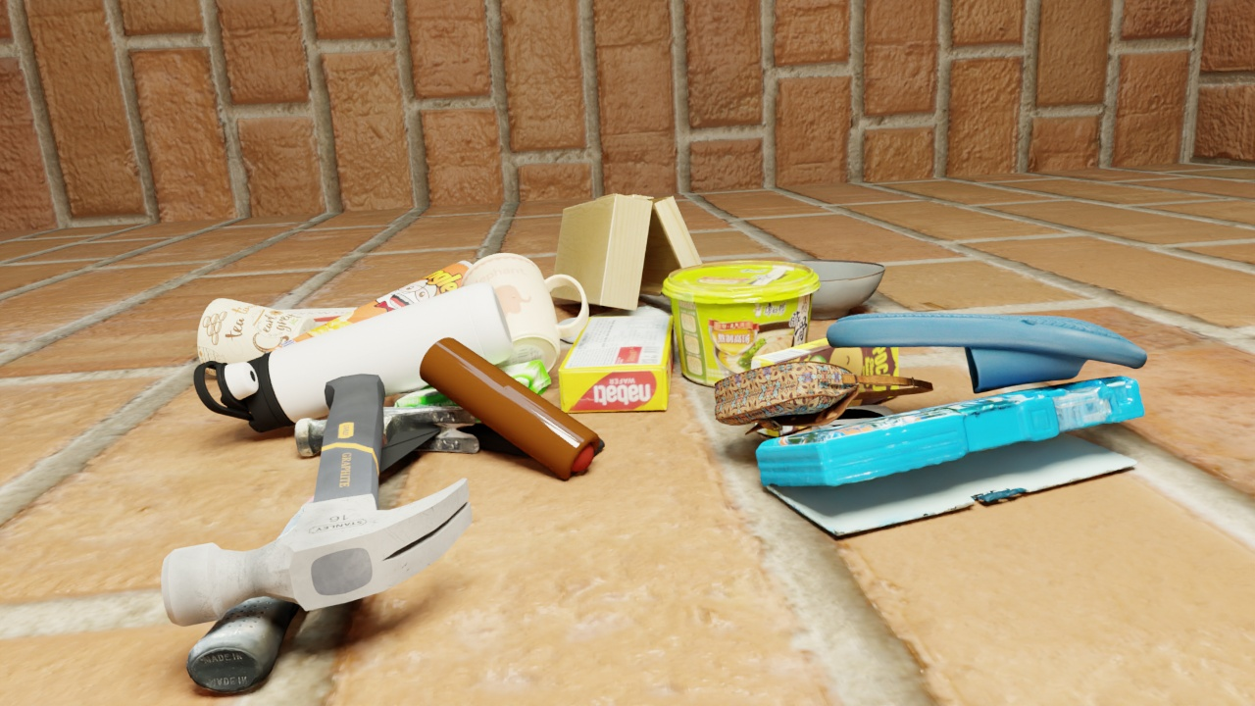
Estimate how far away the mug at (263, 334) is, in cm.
95.5
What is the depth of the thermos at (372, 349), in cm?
72.5
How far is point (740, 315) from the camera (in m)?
0.800
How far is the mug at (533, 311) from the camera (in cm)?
83.1
